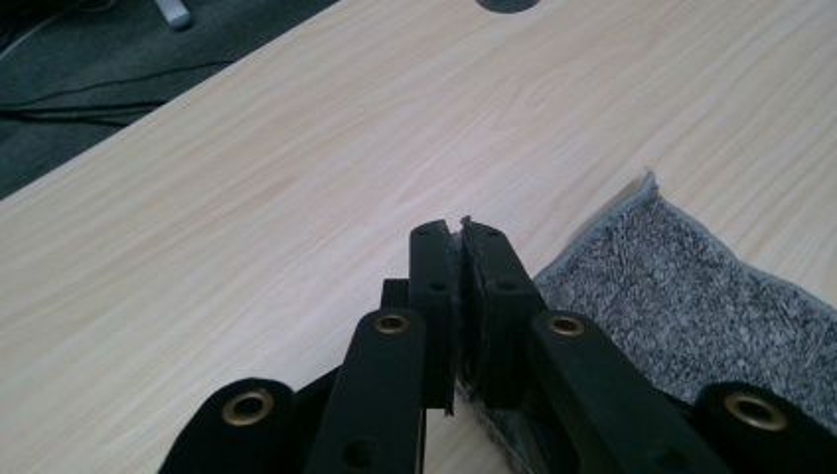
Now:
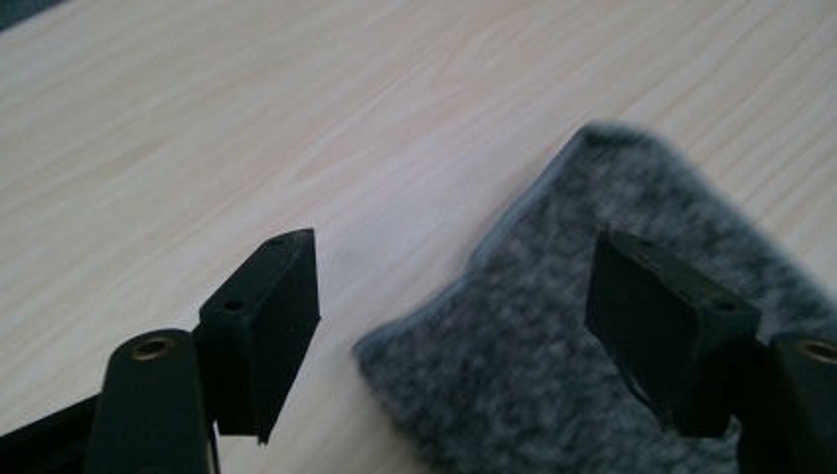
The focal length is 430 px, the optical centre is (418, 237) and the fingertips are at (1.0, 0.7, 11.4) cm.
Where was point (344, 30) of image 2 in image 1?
[422, 89]
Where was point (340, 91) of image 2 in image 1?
[424, 136]
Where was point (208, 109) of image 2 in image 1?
[324, 154]
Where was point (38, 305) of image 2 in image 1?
[220, 299]
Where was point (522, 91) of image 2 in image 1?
[565, 130]
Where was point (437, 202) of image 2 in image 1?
[507, 216]
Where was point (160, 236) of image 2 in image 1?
[301, 248]
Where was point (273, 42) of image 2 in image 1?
[367, 101]
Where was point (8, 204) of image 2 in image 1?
[188, 229]
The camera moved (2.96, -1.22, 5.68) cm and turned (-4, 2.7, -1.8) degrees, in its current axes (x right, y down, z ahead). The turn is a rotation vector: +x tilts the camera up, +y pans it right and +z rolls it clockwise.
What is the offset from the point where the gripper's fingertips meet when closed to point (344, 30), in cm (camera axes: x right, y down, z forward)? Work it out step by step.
In image 1: (422, 89)
Lens distortion: small
Without the rotation = (422, 89) rotated by (4, -2.7, 1.8) degrees = (407, 54)
Disparity in x = 407 − 344 = 63 px
Pixels from centre = 407 − 418 = -11 px
Depth = (focal length × move right − pixels from centre × move ahead) / disparity = (430 × 2.96 − (-11) × 5.68) / 63 = (1272.8 − (-62.48)) / 63 = 1335.28 / 63 = 21.2 cm
Right of the camera = (x − centre x) × depth / focal length = (344 − 418) × 21.2 / 430 = -3.6 cm
Down from the camera = (y − centre y) × depth / focal length = (30 − 237) × 21.2 / 430 = -10.2 cm
From the fingertips = (right, down, depth) − fingertips = (-3.6, -10.2, 21.2) − (1.0, 0.7, 11.4) = (-4.6, -10.9, 9.8) cm
Would closing now pinch that exact spot? no
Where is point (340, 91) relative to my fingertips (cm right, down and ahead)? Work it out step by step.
In image 1: (424, 136)
Lens distortion: small
Without the rotation = (424, 136) rotated by (4, -2.7, 1.8) degrees = (407, 104)
Disparity in x = 407 − 340 = 67 px
Pixels from centre = 407 − 418 = -11 px
Depth = (focal length × move right − pixels from centre × move ahead) / disparity = (430 × 2.96 − (-11) × 5.68) / 67 = (1272.8 − (-62.48)) / 67 = 1335.28 / 67 = 19.9 cm
Right of the camera = (x − centre x) × depth / focal length = (340 − 418) × 19.9 / 430 = -3.6 cm
Down from the camera = (y − centre y) × depth / focal length = (91 − 237) × 19.9 / 430 = -6.8 cm
From the fingertips = (right, down, depth) − fingertips = (-3.6, -6.8, 19.9) − (1.0, 0.7, 11.4) = (-4.6, -7.5, 8.5) cm
Would closing now pinch that exact spot? no
